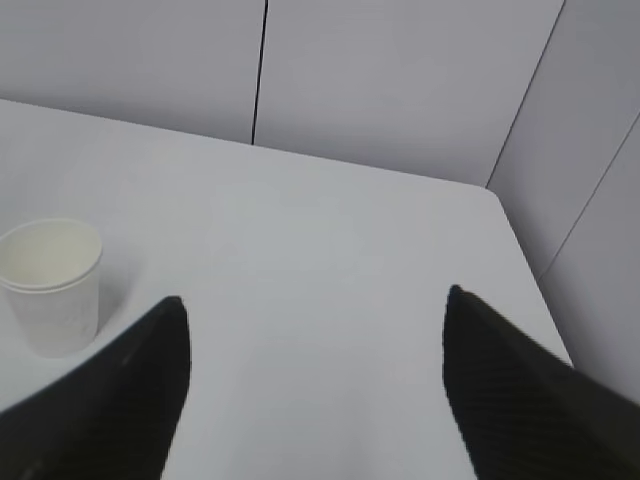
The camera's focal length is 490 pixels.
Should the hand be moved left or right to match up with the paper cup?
Left

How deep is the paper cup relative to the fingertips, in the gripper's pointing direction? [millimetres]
251 millimetres

